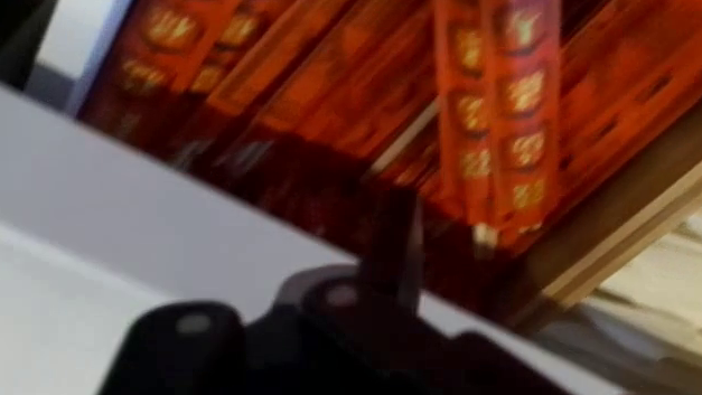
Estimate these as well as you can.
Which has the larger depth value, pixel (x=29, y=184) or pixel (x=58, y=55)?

pixel (x=58, y=55)

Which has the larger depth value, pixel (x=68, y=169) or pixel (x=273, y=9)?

pixel (x=273, y=9)

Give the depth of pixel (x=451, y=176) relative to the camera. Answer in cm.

30.1 cm

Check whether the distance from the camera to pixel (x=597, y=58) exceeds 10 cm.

yep

